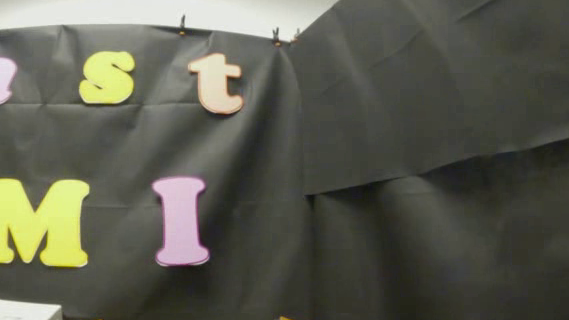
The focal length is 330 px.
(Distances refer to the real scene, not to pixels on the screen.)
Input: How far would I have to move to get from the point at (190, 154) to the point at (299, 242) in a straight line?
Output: I get 18.9in.
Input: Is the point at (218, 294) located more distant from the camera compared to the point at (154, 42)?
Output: No
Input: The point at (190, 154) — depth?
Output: The depth is 40.4in.
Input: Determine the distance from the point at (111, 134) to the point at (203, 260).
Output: It comes to 21.5in.
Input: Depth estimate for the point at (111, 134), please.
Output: Around 37.6in.
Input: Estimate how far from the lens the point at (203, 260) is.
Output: Around 36.7in.
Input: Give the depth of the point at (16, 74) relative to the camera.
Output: The depth is 33.9in.
